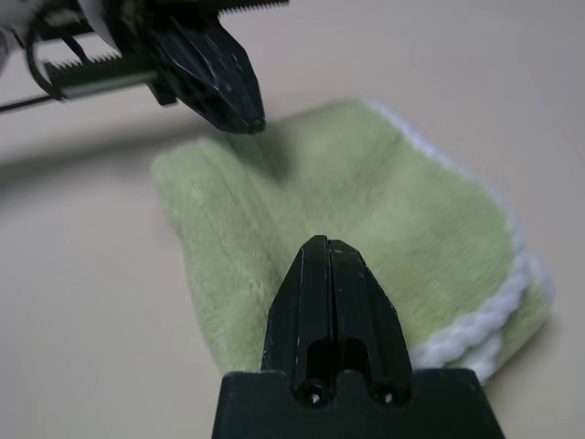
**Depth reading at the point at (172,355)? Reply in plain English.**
Measured from the camera, the point at (172,355) is 6.2 inches away.

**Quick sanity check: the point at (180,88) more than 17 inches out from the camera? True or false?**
false

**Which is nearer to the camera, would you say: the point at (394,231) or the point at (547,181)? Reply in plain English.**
The point at (394,231) and the point at (547,181) differ in depth, and the closer of them is the point at (394,231).

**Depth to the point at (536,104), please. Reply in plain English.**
Along the camera's viewing axis, the point at (536,104) is 11.4 inches out.

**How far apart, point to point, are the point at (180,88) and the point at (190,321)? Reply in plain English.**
The real-world distance between the point at (180,88) and the point at (190,321) is approximately 4.5 inches.

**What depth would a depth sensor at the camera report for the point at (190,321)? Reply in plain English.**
Along the camera's viewing axis, the point at (190,321) is 6.6 inches out.

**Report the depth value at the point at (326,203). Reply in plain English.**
The depth of the point at (326,203) is 7.2 inches.

